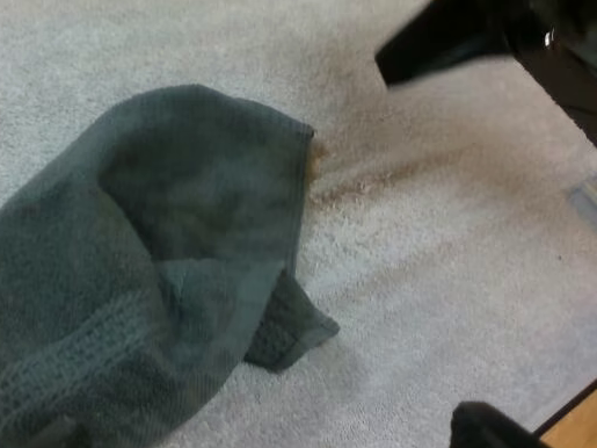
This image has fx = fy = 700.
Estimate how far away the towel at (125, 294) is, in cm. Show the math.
Actual span ~ 17.4 cm
Edge pixels: (50, 164), (194, 413)
Span in pixels = sqrt((194 - 50)**2 + (413 - 164)**2) = 288 px
Distance from the camera = focal length * actual span / span in pixels = 700 * 17.4 / 288 = 42.3 cm
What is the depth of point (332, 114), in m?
0.55
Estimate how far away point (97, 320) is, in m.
0.39
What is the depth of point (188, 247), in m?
0.43
